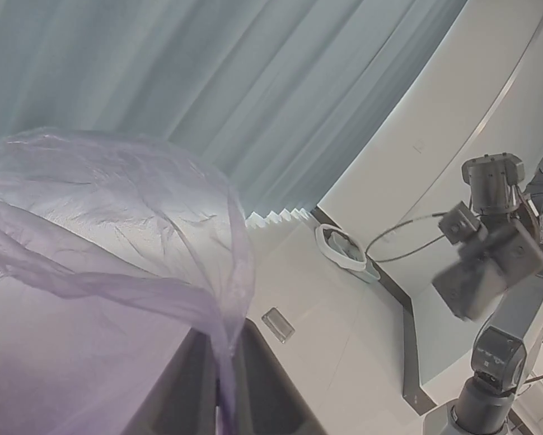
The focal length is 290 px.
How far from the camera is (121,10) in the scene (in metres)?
0.37

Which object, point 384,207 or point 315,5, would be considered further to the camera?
point 384,207

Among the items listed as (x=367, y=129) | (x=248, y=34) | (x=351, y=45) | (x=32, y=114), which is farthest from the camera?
(x=367, y=129)

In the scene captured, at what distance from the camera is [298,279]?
4.709ft

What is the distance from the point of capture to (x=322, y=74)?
89.3cm

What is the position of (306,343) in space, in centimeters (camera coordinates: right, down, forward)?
(14.0, 47.2, 108.0)

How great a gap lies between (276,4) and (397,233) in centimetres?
193.4

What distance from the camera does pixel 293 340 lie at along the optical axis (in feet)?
3.44

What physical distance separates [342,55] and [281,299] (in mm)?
961

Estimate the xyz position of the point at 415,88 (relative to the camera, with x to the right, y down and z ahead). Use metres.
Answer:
(1.042, -0.861, 1.849)

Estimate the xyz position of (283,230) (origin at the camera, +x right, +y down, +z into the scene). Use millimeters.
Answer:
(73, 80, 1781)

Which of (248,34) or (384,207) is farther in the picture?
(384,207)

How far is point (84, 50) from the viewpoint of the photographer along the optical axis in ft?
1.26

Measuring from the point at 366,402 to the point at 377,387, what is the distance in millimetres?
132

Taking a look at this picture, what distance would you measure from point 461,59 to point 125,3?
85.88 inches

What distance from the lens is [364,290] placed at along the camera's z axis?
5.973ft

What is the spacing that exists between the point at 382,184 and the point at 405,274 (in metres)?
0.70

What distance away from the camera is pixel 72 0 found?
301 mm

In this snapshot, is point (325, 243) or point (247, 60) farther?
point (325, 243)

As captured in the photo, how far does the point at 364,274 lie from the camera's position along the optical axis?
1941mm

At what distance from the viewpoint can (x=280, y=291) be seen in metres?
1.27

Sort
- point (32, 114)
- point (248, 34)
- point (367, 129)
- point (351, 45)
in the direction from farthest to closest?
1. point (367, 129)
2. point (351, 45)
3. point (248, 34)
4. point (32, 114)

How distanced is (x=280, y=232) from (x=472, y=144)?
57.75 inches
